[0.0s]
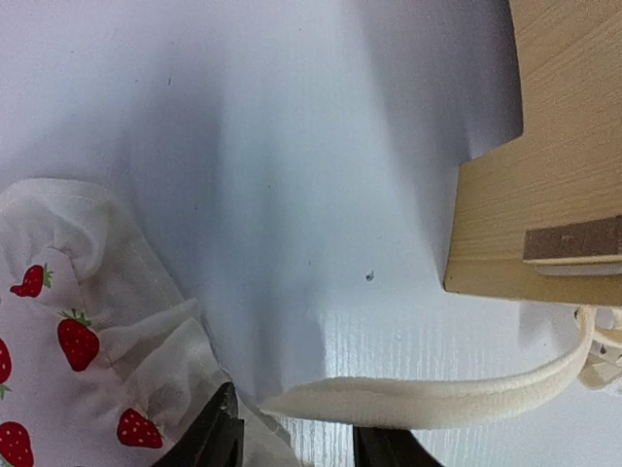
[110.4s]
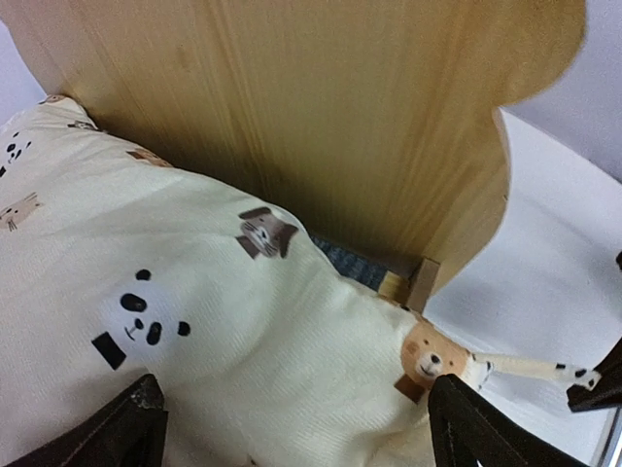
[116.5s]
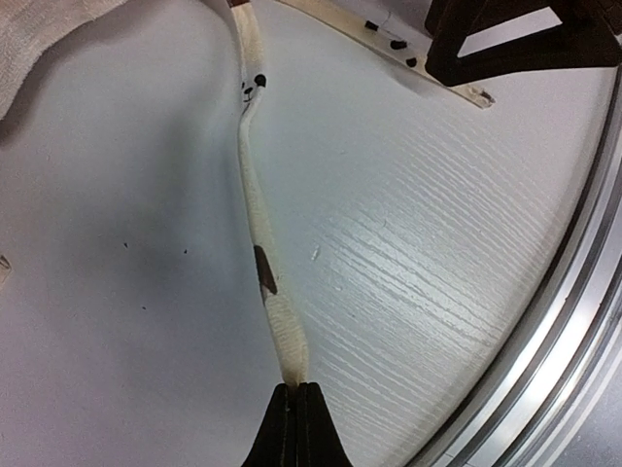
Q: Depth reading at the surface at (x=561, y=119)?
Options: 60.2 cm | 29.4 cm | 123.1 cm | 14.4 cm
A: 14.4 cm
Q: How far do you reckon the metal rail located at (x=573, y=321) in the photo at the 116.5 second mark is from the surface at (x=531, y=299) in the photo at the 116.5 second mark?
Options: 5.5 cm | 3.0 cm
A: 3.0 cm
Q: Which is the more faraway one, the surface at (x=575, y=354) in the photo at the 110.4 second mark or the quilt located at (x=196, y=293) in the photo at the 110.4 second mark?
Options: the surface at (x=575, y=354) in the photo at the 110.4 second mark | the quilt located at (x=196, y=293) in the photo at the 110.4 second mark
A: the surface at (x=575, y=354) in the photo at the 110.4 second mark
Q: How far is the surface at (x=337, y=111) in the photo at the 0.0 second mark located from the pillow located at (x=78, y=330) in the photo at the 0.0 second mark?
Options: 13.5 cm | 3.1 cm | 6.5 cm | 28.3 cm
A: 13.5 cm
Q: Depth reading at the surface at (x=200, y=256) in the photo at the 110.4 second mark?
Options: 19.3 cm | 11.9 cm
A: 11.9 cm
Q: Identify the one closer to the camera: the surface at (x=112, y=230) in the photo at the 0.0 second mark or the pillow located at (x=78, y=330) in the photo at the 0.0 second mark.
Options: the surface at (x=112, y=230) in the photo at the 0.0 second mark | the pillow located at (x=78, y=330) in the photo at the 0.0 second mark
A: the pillow located at (x=78, y=330) in the photo at the 0.0 second mark
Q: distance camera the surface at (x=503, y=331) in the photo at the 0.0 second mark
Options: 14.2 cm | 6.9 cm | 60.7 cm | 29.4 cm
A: 14.2 cm
